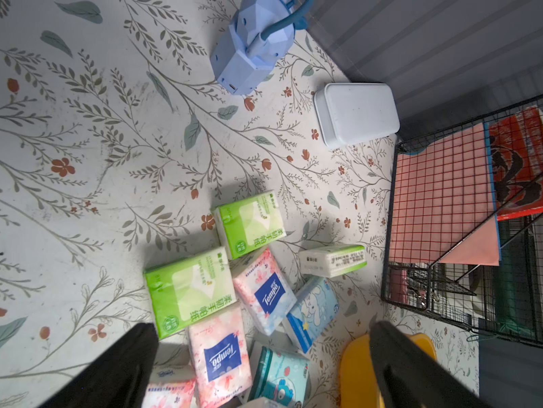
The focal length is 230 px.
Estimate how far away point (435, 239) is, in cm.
36.2
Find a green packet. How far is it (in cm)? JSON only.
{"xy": [190, 285], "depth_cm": 20.0}
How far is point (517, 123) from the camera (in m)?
0.334
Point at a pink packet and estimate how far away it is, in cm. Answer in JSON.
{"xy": [218, 342], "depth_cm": 20.7}
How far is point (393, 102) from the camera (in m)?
0.437
